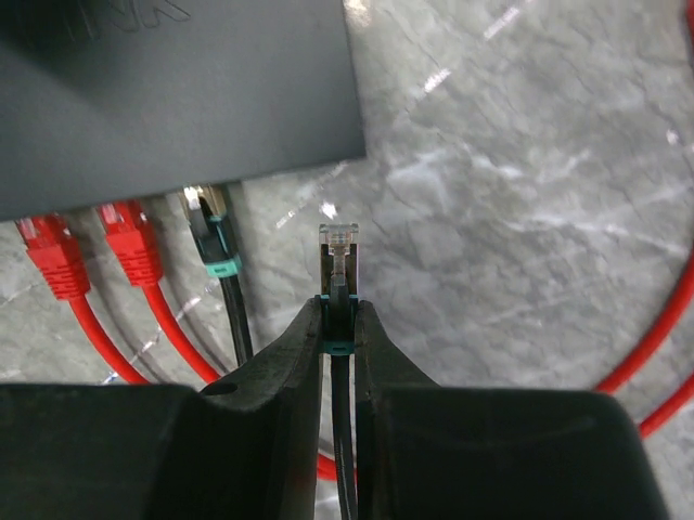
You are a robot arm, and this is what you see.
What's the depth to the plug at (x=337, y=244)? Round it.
~13 cm
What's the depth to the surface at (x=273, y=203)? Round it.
~16 cm
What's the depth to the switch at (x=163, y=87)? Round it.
~12 cm
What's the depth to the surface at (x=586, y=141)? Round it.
~15 cm
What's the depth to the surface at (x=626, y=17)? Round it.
~13 cm
